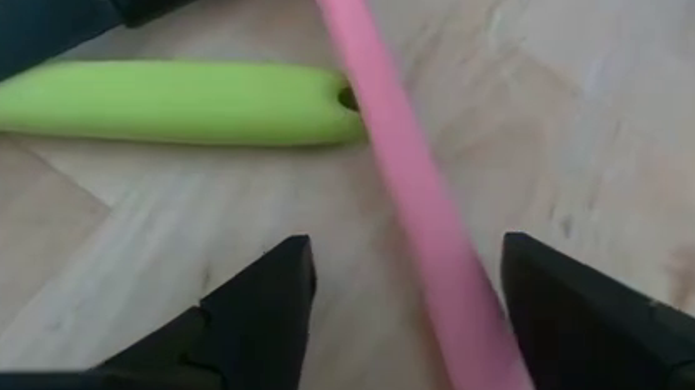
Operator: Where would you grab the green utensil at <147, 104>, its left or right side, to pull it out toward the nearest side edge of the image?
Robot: left
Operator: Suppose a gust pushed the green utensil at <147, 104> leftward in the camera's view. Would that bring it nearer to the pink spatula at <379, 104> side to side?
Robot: no
